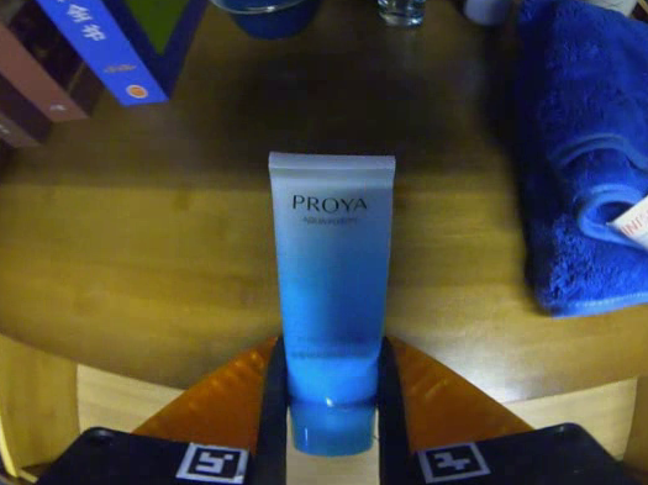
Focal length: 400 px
What's the grasp width for the blue tube near column 330, row 189?
(1) 2.0 centimeters
(2) 3.1 centimeters
(3) 0.9 centimeters
(4) 1.4 centimeters
(2) 3.1 centimeters
From this vantage point, how far off is the blue towel near column 642, row 99?
(1) 13.1 centimeters
(2) 26.9 centimeters
(1) 13.1 centimeters
